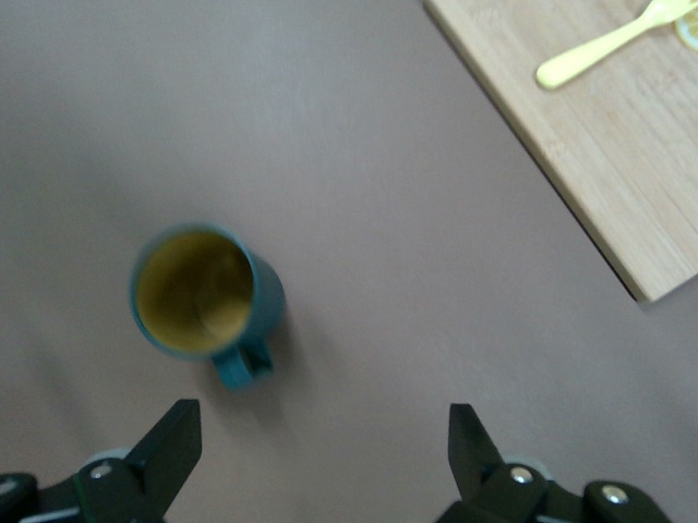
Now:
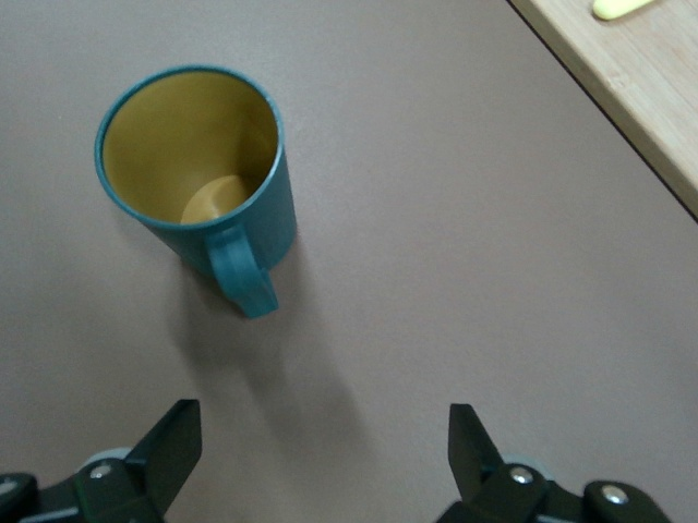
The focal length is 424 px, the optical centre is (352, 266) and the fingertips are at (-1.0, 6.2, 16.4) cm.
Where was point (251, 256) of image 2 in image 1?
[243, 366]
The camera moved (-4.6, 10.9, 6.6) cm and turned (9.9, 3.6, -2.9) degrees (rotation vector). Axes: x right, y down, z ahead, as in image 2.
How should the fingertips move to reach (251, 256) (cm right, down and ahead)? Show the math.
Match in image 1: (243, 366)
Lens distortion: small
Corrected for the turn = (243, 366) rotated by (-9.9, -3.6, 2.9) degrees = (199, 443)
Disparity in y = 443 - 256 = 187 px
Pixels from centre = 443 - 266 = 177 px
Depth = (focal length * move down - pixels from centre * move ahead) / disparity = (424 * 10.9 - 177 * 6.6) / 187 = (4621.6 - 1168.2) / 187 = 3453.4 / 187 = 18.5 cm
Right of the camera = (x - centre x) * depth / focal length = (251 - 352) * 18.5 / 424 = -4.4 cm
Down from the camera = (y - centre y) * depth / focal length = (256 - 266) * 18.5 / 424 = -0.4 cm
Offset = (right, down, depth) - fingertips = (-4.4, -0.4, 18.5) - (-1.0, 6.2, 16.4) = (-3.4, -6.6, 2.1) cm
Would the fingertips close on that exact spot? no
